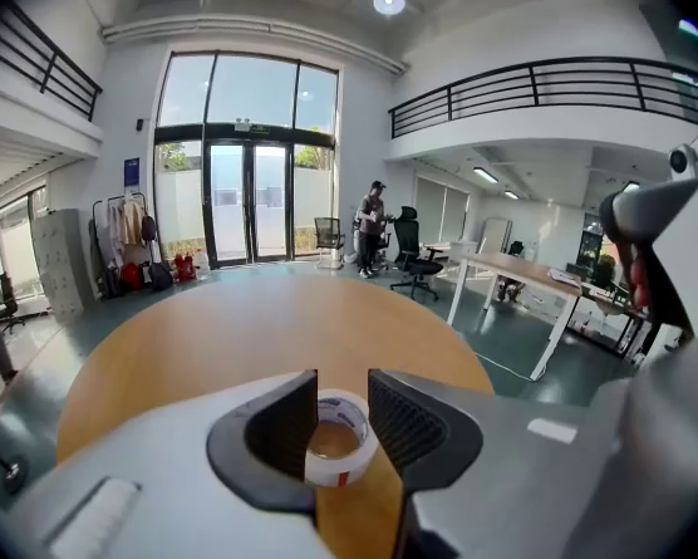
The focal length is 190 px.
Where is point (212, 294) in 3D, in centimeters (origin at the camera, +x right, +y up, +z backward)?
(-47.3, -5.2, -57.0)

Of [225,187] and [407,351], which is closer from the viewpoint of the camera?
[407,351]

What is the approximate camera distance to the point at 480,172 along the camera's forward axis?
329.1 centimetres

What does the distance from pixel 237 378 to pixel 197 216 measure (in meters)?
3.585

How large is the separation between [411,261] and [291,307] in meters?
2.025

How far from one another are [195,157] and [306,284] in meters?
3.517

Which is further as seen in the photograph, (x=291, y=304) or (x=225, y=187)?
(x=225, y=187)

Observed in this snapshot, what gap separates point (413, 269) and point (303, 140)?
3.149m

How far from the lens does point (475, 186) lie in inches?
227.51

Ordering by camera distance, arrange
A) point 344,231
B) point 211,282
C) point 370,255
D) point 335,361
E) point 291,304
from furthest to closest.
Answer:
point 344,231 > point 370,255 > point 211,282 > point 291,304 > point 335,361

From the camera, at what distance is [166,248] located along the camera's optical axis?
8.117 feet

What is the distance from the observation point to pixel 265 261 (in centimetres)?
356.5

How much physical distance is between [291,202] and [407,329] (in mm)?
3590

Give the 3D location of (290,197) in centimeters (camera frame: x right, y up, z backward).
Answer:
(-111.1, 157.6, -338.5)

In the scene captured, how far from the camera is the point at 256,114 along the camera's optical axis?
99.56 inches

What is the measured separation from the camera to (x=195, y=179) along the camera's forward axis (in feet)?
7.916

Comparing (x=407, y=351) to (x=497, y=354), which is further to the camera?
(x=497, y=354)

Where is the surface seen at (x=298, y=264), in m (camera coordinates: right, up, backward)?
(-0.992, 0.298, -3.617)

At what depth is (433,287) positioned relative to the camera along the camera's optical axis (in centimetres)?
301.7

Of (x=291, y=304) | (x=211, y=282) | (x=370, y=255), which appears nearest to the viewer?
(x=291, y=304)

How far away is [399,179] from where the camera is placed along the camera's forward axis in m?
4.185

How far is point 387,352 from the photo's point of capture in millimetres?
398

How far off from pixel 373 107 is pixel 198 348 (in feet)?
15.894
